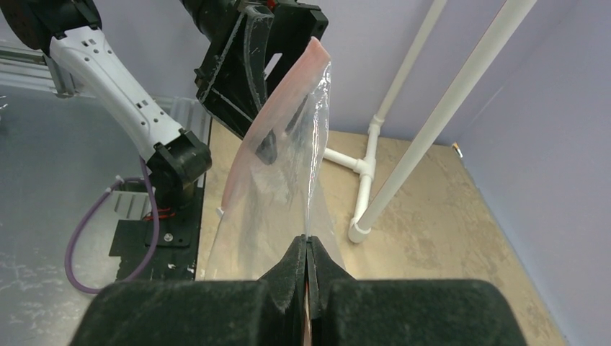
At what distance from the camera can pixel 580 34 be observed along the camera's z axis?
671mm

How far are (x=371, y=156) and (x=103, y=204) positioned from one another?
1.866ft

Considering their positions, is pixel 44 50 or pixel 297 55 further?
pixel 44 50

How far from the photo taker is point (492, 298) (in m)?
0.03

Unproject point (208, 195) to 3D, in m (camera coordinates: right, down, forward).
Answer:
(-0.199, 0.036, 0.608)

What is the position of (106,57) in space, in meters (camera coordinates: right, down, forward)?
(-0.289, -0.170, 0.439)

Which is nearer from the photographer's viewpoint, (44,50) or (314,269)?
(314,269)

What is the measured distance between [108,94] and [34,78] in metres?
0.41

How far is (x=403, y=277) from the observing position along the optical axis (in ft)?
2.00

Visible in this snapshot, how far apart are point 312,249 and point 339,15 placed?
64.6 centimetres

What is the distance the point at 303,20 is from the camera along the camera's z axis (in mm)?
267

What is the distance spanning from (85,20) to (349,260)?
1.857ft

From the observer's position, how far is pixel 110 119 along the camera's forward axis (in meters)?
0.65

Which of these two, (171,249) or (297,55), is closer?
(297,55)

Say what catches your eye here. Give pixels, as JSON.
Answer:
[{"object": "film", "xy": [277, 166]}]

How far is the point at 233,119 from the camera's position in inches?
10.84

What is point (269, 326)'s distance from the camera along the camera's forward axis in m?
0.04

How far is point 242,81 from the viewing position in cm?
25.5
